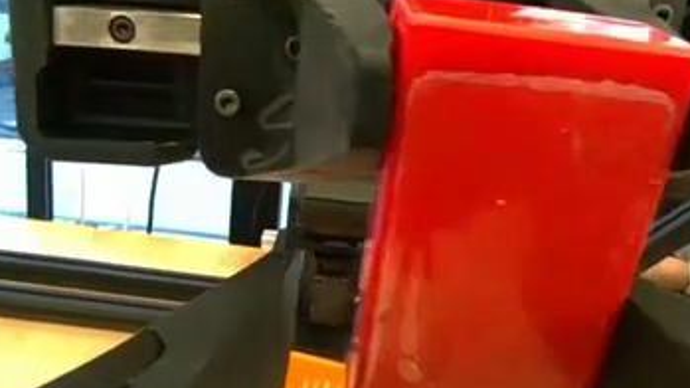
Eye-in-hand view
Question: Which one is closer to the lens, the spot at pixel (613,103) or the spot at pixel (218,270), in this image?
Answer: The spot at pixel (613,103).

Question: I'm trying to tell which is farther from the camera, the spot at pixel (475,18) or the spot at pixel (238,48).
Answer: The spot at pixel (238,48).

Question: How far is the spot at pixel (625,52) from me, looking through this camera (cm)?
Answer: 6.9 cm.

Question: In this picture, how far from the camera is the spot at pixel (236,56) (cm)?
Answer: 13.6 cm.

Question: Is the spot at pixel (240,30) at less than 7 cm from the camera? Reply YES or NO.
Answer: NO.

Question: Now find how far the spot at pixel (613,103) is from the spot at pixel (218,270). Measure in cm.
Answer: 58.0 cm.

